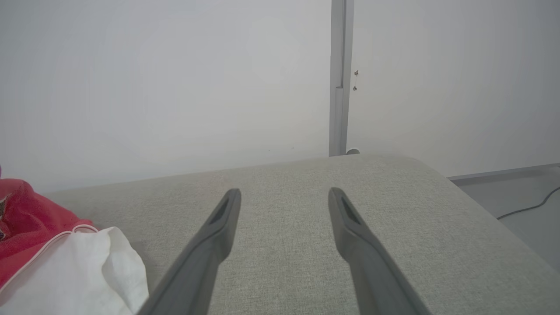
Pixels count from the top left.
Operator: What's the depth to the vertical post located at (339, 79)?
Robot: Approx. 22 inches.
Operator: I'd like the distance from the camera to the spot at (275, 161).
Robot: Approx. 24 inches.
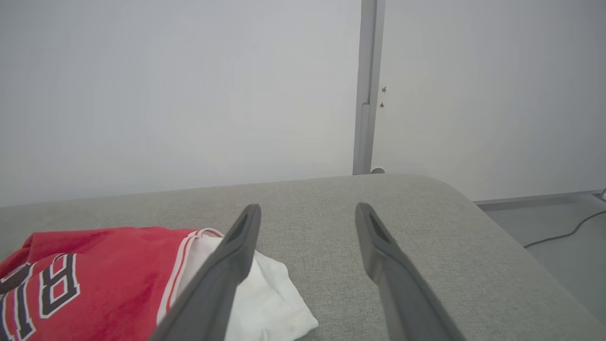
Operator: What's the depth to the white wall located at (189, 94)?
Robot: Approx. 20 inches.
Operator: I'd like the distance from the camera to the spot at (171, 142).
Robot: Approx. 22 inches.
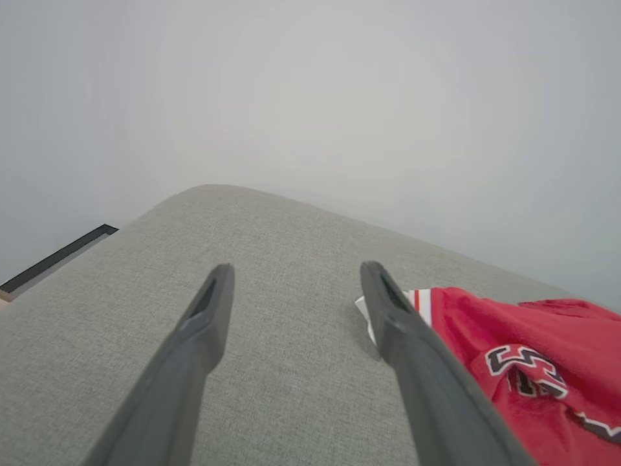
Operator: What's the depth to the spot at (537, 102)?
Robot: Approx. 20 inches.
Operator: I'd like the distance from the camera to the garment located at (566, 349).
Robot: Approx. 9 inches.
